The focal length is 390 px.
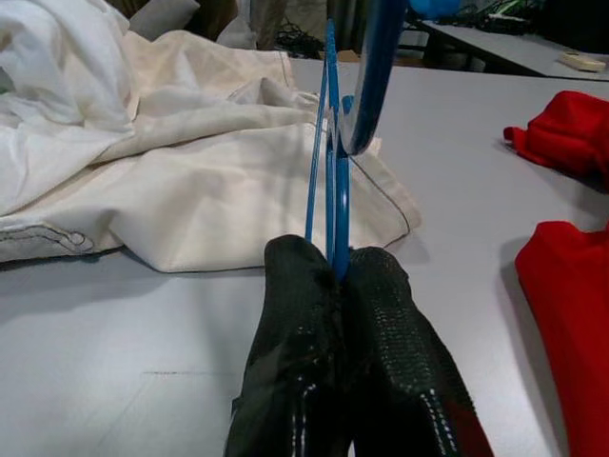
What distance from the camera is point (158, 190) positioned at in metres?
0.23

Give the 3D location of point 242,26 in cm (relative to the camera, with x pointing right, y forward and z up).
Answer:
(-22.5, 132.4, 69.1)

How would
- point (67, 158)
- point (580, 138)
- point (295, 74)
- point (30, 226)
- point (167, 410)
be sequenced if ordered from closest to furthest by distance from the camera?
point (167, 410) < point (30, 226) < point (67, 158) < point (580, 138) < point (295, 74)

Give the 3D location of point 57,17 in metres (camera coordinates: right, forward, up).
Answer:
(-0.170, 0.261, 0.142)

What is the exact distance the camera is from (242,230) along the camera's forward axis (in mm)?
242

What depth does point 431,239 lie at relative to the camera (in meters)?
0.27

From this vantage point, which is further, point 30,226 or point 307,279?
point 30,226

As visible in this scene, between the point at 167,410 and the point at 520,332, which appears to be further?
the point at 520,332

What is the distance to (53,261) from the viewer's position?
8.78 inches

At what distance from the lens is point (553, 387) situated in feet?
0.61

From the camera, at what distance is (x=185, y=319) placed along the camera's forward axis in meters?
0.20

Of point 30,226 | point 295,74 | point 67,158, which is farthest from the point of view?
point 295,74

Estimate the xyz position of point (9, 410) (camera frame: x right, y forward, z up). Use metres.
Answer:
(-0.119, 0.154, -0.073)

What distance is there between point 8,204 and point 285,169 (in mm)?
167

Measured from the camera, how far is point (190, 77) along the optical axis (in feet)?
1.33

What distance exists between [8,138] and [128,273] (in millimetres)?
109

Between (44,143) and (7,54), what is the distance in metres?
0.07

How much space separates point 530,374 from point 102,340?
0.21 meters

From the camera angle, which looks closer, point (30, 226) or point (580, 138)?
point (30, 226)

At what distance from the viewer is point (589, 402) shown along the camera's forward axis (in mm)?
161

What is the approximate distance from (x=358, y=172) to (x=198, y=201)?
10.7 cm

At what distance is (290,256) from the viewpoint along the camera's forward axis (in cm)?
8.8

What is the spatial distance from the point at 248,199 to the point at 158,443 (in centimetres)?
15.4
